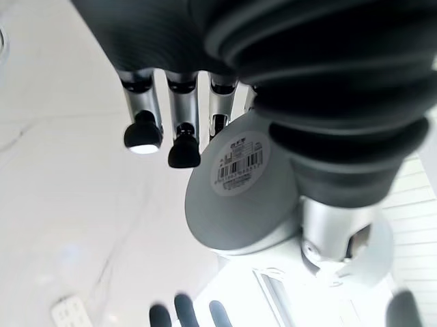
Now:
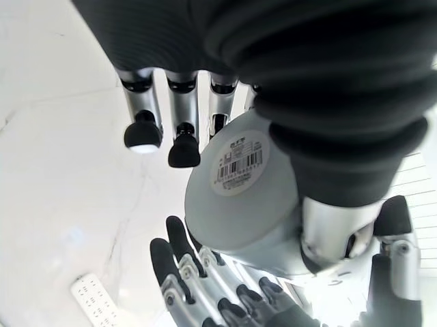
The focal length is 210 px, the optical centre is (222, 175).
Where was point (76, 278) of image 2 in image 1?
[59, 300]
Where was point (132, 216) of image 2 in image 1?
[128, 238]
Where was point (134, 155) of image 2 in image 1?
[140, 175]
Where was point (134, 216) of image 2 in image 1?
[130, 237]
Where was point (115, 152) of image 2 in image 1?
[121, 171]
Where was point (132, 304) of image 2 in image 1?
out of view
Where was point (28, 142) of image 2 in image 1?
[38, 154]
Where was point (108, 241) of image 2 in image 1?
[100, 262]
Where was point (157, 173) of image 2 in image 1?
[160, 195]
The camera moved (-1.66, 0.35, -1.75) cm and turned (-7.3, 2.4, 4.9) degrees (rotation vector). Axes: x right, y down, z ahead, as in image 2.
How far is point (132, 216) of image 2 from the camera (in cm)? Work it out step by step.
In image 1: (128, 238)
Lens distortion: small
Corrected for the turn = (128, 238) rotated by (7.3, -2.4, -4.9) degrees = (125, 219)
Parallax in x = 125 − 132 = -7 px, too small to triangulate
Depth ≈ 76.7 cm
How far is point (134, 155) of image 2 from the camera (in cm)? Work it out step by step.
In image 1: (140, 175)
Lens distortion: small
Corrected for the turn = (140, 175) rotated by (7.3, -2.4, -4.9) degrees = (128, 155)
Parallax in x = 128 − 134 = -6 px, too small to triangulate
Depth ≈ 84.1 cm
